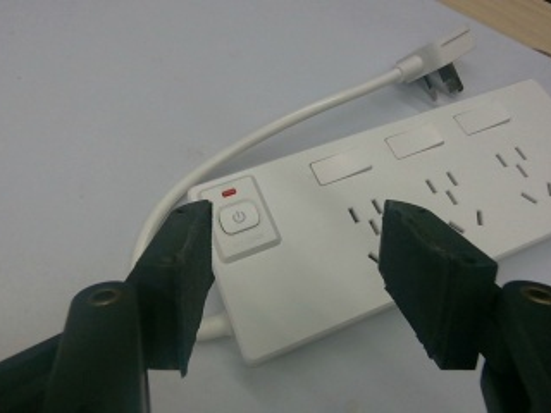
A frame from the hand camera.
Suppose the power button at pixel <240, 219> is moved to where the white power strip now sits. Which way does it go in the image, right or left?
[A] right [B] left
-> [A]
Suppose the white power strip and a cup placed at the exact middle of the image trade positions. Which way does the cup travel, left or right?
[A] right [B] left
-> [A]
